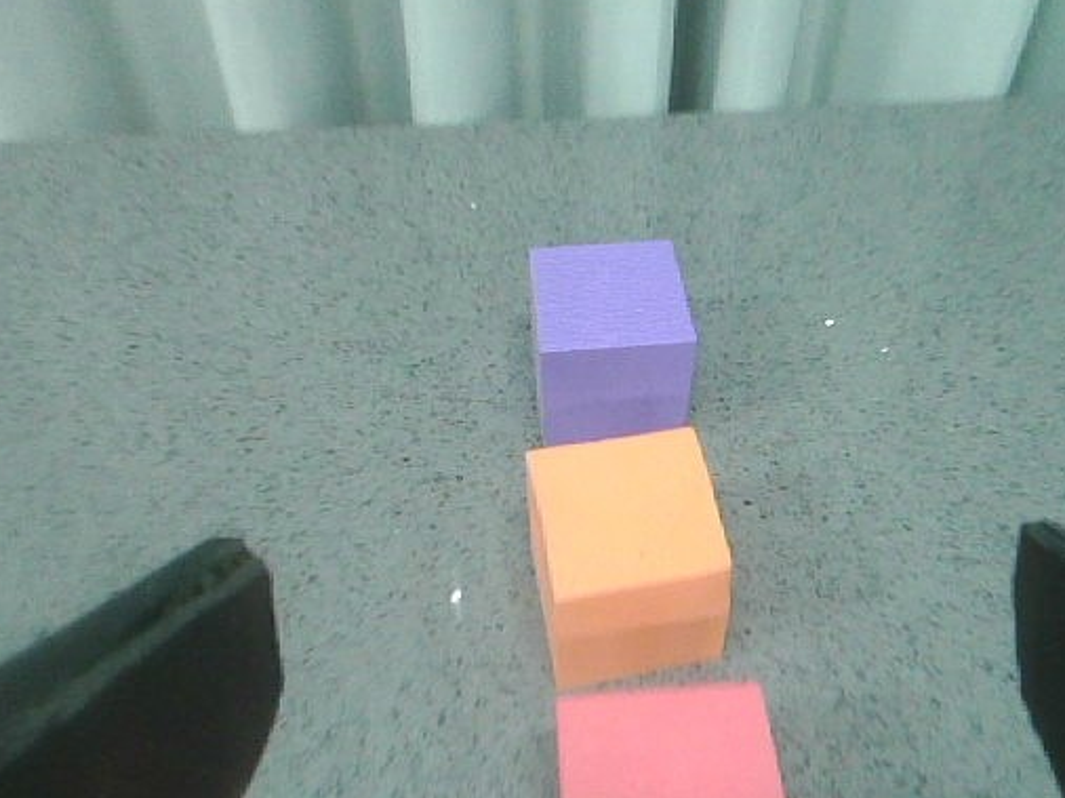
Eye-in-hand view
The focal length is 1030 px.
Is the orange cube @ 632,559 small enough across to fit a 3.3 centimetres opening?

No.

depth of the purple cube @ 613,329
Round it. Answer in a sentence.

The camera is 40 centimetres from the purple cube @ 613,329.

